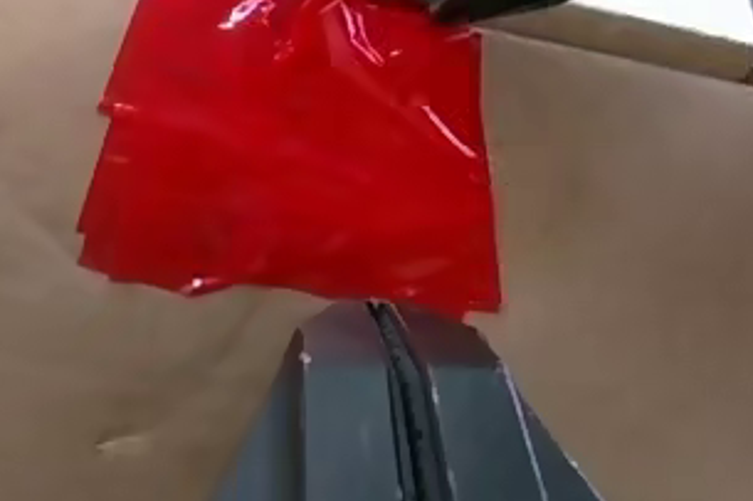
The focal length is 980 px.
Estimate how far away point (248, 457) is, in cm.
7.2
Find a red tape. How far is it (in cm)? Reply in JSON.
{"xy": [297, 141], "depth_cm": 12.6}
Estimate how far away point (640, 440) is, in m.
0.11
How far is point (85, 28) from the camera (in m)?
0.13
